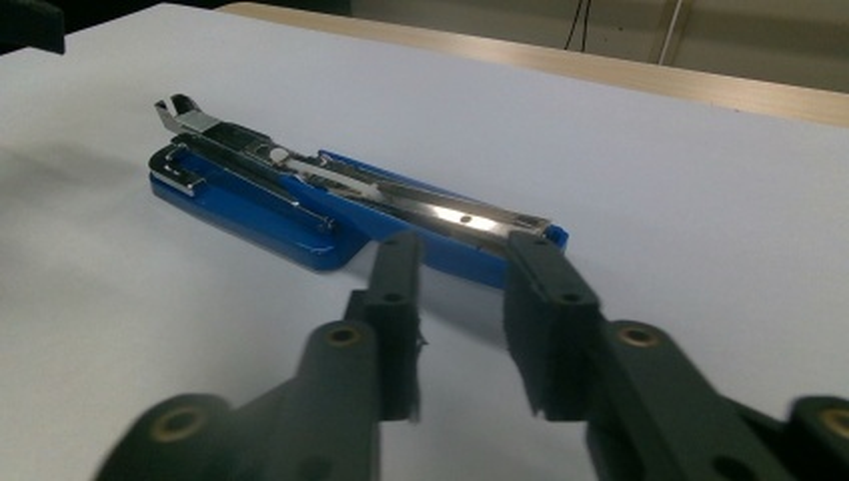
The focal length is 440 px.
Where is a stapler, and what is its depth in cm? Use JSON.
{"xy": [317, 205], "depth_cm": 17.5}
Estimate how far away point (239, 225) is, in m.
0.194
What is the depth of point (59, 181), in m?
0.245
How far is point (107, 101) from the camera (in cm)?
32.0
